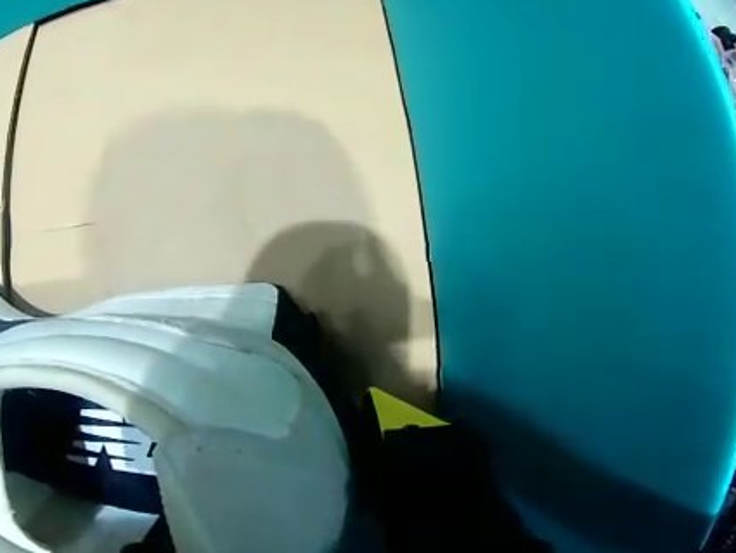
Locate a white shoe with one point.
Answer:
[122, 415]

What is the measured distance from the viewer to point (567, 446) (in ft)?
0.254

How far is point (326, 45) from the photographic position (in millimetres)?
150

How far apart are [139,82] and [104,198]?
0.059 m

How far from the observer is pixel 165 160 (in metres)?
0.136

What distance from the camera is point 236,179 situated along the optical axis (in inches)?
5.62

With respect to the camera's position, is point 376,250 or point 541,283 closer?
point 541,283

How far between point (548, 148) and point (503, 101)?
0.023 meters

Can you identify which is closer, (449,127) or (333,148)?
(449,127)

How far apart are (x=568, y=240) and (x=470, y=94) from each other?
5.9 cm

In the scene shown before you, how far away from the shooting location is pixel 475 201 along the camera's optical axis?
115 millimetres

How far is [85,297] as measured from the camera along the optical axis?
12.8 centimetres

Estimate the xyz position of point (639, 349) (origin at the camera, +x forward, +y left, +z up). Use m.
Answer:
(0.056, -0.053, -0.015)

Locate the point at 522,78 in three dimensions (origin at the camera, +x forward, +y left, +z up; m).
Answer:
(0.078, -0.041, 0.049)

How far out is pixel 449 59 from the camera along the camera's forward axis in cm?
11.2

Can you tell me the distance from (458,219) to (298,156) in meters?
0.071

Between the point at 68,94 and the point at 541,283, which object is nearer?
the point at 541,283

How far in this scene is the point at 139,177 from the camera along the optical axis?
5.24 inches
